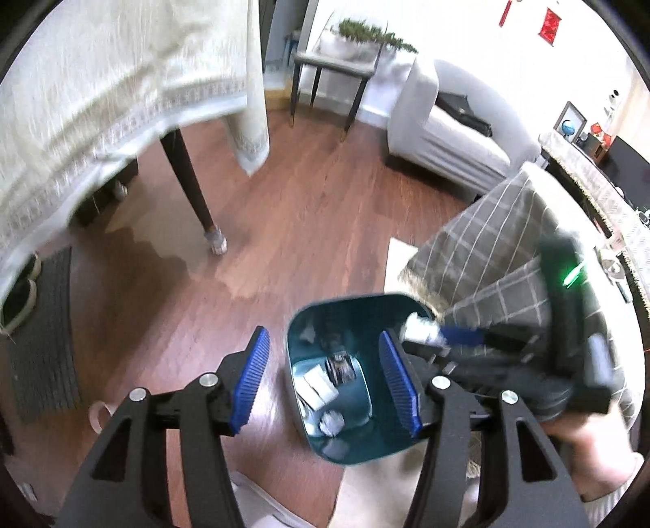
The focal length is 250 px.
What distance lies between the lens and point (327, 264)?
73.7cm

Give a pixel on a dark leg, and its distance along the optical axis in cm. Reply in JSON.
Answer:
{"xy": [191, 183], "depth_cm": 46.3}

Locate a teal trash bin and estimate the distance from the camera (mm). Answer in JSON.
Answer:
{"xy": [345, 441], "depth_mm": 442}

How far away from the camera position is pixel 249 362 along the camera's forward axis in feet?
0.319

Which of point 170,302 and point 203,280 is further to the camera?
point 203,280

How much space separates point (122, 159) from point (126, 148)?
0.013 meters

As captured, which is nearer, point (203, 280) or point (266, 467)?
point (266, 467)

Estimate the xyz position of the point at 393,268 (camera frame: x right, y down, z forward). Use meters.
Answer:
(0.227, -0.002, 0.785)

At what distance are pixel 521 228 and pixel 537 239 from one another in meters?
0.033

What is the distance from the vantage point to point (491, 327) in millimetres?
180

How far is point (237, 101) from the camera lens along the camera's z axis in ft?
0.977

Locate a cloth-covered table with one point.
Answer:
(81, 102)

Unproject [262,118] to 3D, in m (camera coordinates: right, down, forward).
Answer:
(-0.111, -0.272, 0.383)

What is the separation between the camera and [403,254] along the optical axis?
83.0cm

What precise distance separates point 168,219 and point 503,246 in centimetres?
88.0

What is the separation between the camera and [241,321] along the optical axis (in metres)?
0.583

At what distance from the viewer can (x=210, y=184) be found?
0.836 metres

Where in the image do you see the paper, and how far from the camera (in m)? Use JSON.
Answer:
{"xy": [419, 328], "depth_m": 0.208}

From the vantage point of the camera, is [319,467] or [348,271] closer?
[319,467]

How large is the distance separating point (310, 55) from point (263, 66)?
169.8cm

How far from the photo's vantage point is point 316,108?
1492 millimetres
